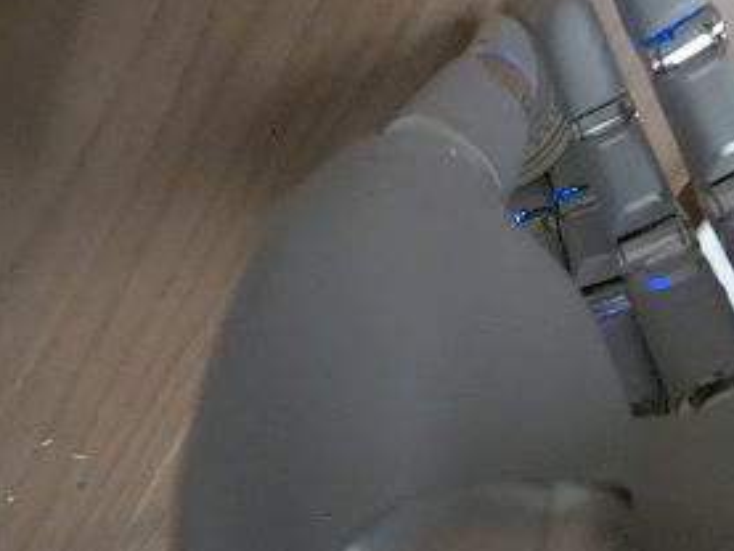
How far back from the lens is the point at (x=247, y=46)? That's 11.4 centimeters.
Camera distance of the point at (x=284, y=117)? Around 12.6 centimeters.
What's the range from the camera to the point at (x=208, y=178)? About 13.2 centimeters.
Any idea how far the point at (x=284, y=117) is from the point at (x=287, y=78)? Straight line: 0.8 centimeters.
